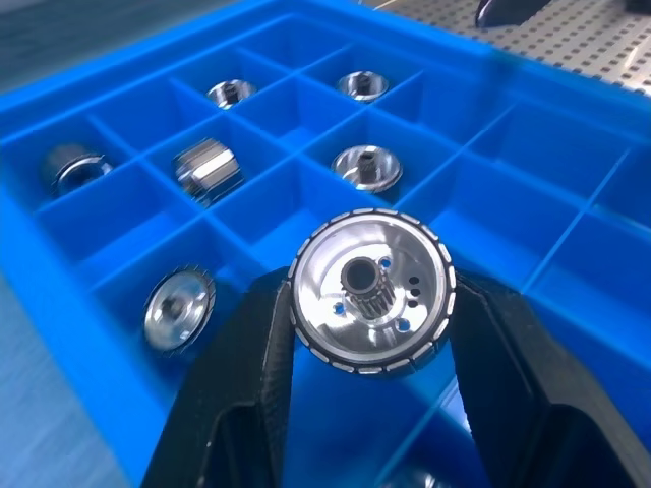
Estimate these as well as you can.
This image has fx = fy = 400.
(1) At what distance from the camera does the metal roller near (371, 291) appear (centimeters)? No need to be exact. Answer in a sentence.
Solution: Along the camera's viewing axis, the metal roller near (371, 291) is 9 cm out.
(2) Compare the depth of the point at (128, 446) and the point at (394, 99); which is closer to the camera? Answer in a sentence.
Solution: Of the point at (128, 446) and the point at (394, 99), the camera is closer to the point at (128, 446).
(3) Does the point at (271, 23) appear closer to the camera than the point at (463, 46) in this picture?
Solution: No.
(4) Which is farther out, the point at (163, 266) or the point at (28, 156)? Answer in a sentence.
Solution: Between the point at (28, 156) and the point at (163, 266), the one that lies farther from the camera is the point at (28, 156).
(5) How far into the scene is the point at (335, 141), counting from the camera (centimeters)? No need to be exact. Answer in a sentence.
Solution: The z-distance from the camera to the point at (335, 141) is 20 cm.
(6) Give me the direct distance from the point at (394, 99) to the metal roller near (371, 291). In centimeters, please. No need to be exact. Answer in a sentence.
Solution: The 3D distance between the point at (394, 99) and the metal roller near (371, 291) comes to 16 cm.
